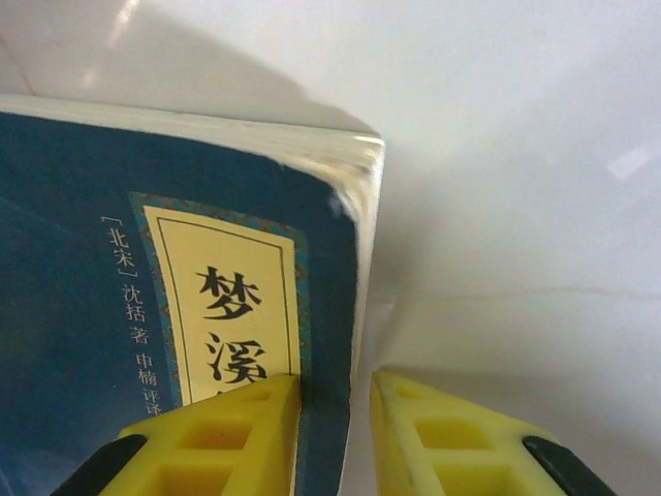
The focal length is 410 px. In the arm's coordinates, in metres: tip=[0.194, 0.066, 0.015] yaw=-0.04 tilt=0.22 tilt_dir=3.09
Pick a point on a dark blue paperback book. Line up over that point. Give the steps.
Dark blue paperback book: at (103, 258)
Spot straight below the gripper: (334, 393)
Offset right in the picture: about -0.047 m
Offset up in the picture: about 0.032 m
Picture right, in the arm's axes = (cos(yaw), sin(yaw)) = (cos(-0.04), sin(-0.04)) = (0.999, -0.040)
Picture up, in the arm's axes = (-sin(yaw), cos(yaw)) = (0.040, 0.999)
Move = offset right * picture right + offset up * picture up = -0.047 * (0.999, -0.040) + 0.032 * (0.040, 0.999) = (-0.046, 0.034) m
New position = tip + move = (0.194, 0.066) + (-0.046, 0.034) = (0.148, 0.100) m
Length of the move = sqrt((-0.046)^2 + 0.034^2) = 0.057 m
Lined up already (within 0.02 m)? 0.057 >= 0.02, so no
